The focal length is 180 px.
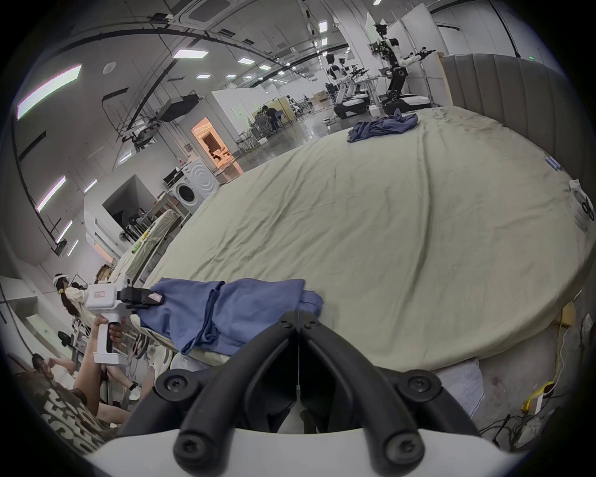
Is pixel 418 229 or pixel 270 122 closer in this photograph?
pixel 418 229

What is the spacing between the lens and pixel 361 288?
24.8 centimetres

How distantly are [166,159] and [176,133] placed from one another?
1.285 meters

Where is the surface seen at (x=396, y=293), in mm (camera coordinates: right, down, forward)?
(140, 76, 217)

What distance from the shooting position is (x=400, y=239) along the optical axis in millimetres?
272

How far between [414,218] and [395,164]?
0.783 ft

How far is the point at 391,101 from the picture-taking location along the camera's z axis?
1704 mm

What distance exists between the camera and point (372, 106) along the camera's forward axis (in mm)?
2569

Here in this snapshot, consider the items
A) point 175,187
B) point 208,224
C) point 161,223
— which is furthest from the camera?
point 175,187

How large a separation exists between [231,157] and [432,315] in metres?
8.402

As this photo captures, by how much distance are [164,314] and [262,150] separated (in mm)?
5482

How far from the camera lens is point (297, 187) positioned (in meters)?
0.587

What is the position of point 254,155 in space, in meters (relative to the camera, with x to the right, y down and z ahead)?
(-1.342, -2.575, 4.938)

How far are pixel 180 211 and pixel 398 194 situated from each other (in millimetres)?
3911

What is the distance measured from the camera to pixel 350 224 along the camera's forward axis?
1.159 ft

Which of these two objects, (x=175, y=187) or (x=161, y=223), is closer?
(x=161, y=223)

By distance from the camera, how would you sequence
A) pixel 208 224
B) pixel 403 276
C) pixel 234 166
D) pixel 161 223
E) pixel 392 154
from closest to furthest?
pixel 403 276
pixel 392 154
pixel 208 224
pixel 161 223
pixel 234 166

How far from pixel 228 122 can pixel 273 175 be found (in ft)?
24.021

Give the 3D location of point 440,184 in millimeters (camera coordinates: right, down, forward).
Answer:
(322, -123, 302)

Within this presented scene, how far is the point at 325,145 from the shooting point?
2.716 feet

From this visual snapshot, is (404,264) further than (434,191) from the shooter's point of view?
No

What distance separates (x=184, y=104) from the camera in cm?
470.4

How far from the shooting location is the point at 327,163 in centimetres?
63.1
